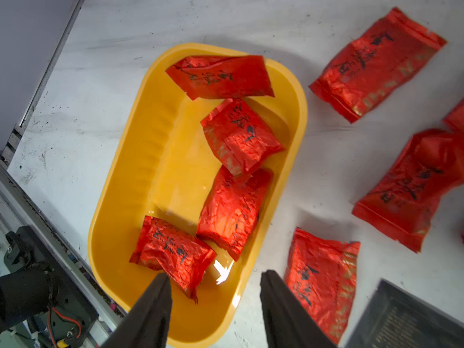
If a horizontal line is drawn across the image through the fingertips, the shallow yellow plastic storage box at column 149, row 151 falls above it.
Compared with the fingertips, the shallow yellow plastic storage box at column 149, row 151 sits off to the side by 0.08 m left.
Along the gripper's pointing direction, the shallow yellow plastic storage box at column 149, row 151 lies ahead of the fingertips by 0.16 m.
